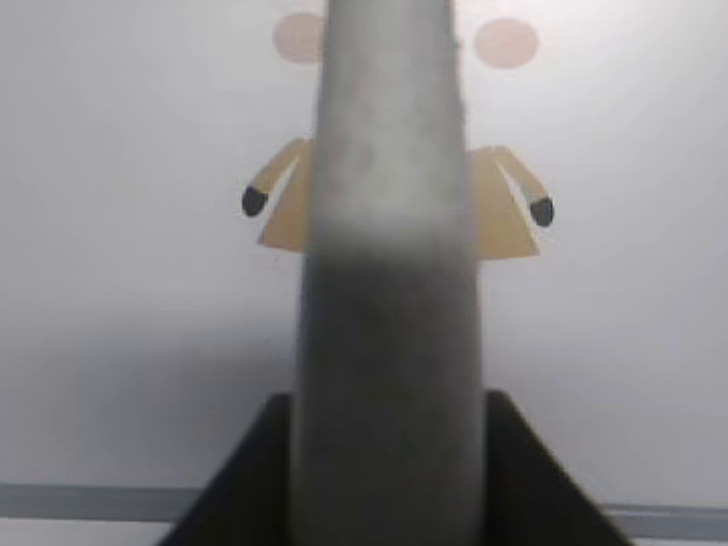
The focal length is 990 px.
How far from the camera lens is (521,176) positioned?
0.210 m

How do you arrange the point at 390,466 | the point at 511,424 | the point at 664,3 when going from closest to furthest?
the point at 390,466 → the point at 511,424 → the point at 664,3

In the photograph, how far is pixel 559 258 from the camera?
0.212 m

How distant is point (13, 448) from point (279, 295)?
0.232 ft

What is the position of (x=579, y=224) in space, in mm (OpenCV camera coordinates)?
(46, -10, 211)

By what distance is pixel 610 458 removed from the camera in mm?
218

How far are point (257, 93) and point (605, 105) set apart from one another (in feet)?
0.243

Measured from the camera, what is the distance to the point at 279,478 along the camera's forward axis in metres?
0.097

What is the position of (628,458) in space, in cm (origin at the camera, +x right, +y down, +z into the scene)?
(5.8, 4.1, 21.8)

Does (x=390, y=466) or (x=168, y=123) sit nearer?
(x=390, y=466)

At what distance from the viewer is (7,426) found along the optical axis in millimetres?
228

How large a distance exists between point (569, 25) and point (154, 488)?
0.137 m

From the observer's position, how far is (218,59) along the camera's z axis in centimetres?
21.2

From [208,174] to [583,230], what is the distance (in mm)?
82

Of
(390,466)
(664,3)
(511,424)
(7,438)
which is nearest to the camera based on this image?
(390,466)

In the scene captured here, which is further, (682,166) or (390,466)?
(682,166)

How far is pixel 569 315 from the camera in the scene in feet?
0.702

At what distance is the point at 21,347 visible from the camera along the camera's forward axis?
0.225 metres

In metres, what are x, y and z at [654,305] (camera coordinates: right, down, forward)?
(0.063, 0.007, 0.212)

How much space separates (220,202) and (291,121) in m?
0.023

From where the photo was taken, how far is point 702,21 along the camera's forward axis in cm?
20.3

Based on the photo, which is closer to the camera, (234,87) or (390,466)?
(390,466)

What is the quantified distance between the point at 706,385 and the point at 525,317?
1.66 inches
